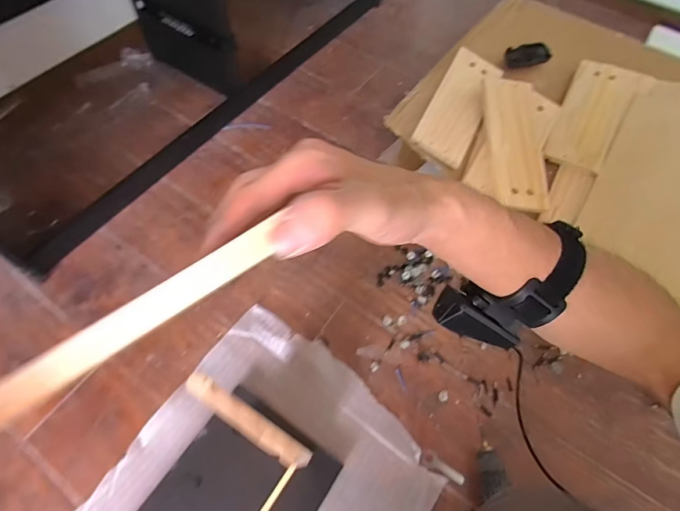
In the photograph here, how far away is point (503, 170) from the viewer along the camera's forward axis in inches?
29.33

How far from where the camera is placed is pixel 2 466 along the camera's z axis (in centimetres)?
56.8

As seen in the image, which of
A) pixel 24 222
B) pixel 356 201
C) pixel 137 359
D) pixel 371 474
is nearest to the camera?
pixel 356 201

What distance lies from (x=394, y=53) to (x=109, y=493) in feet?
3.687

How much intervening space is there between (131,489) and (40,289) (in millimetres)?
403

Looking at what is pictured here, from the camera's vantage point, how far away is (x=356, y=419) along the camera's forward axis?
0.624 metres

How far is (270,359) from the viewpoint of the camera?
66.3cm

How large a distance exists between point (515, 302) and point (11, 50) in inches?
43.03

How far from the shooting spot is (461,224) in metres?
0.238

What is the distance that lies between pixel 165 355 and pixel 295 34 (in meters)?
0.874

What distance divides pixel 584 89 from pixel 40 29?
118.5 centimetres

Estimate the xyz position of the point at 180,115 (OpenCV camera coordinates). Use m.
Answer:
(-0.390, -0.340, 0.933)

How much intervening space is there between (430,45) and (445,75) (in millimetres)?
290

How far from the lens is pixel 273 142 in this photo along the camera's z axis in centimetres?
89.7

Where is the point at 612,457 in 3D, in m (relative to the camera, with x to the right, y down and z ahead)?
(0.428, 0.318, 0.615)

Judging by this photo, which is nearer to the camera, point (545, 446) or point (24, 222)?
point (545, 446)

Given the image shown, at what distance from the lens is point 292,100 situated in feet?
3.168

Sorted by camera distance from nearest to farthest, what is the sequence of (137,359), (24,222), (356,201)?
(356,201) → (137,359) → (24,222)

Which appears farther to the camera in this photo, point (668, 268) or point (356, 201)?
point (668, 268)

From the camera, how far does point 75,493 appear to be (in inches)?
22.24

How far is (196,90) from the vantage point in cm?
95.9

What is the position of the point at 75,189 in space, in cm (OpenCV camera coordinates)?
(-57.4, -14.2, 82.5)
